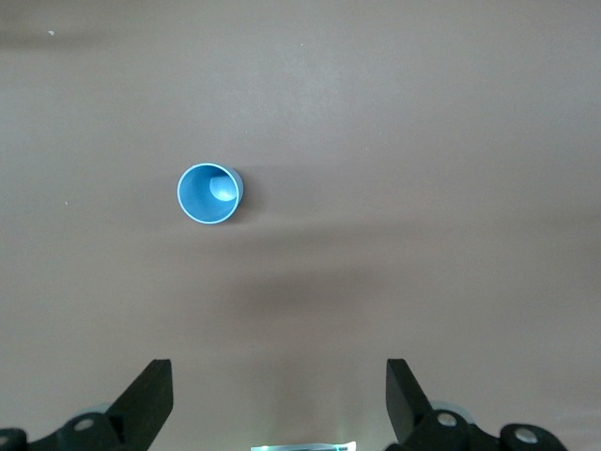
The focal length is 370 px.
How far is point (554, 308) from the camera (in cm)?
62.8
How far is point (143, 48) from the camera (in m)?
0.528
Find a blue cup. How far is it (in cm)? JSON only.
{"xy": [209, 188], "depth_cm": 57.0}
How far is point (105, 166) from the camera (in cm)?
56.8
